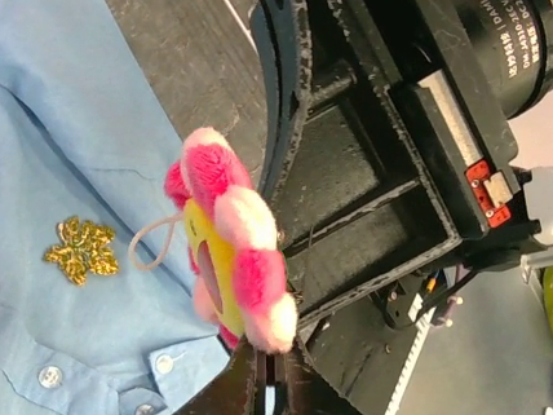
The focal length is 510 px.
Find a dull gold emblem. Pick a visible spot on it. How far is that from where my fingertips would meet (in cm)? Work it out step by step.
Where the fingertips would meet: pixel (272, 338), depth ≈ 14.9 cm
Dull gold emblem: pixel (83, 252), depth ≈ 30.5 cm
Forward = object depth - fingertip depth = 30.5 - 14.9 = 15.6 cm
Right of the fingertips ≈ -11.6 cm
Down from the fingertips ≈ -3.2 cm
Straight-line distance = sqrt(forward^2 + right^2 + down^2) = sqrt(15.6^2 + (-11.6)^2 + (-3.2)^2) = 19.7 cm
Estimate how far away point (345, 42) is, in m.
0.15
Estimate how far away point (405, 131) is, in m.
0.15
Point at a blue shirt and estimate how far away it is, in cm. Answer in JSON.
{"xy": [10, 117], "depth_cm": 28.2}
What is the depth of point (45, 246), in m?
0.29
